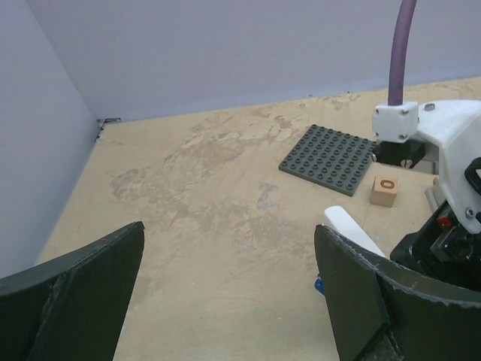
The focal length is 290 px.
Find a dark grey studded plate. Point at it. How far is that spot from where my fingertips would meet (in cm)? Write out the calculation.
Where the fingertips would meet: at (229, 231), depth ≈ 14.8 cm
Dark grey studded plate: at (331, 158), depth ≈ 48.4 cm
Forward = object depth − fingertip depth = 48.4 − 14.8 = 33.6 cm
Right of the fingertips ≈ 15.1 cm
Down from the fingertips ≈ -6.5 cm
Distance = √(forward² + right² + down²) = √(33.6² + 15.1² + (-6.5)²) = 37.4 cm
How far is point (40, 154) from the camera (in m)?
0.511
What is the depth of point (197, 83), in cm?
64.4
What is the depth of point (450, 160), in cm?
14.6
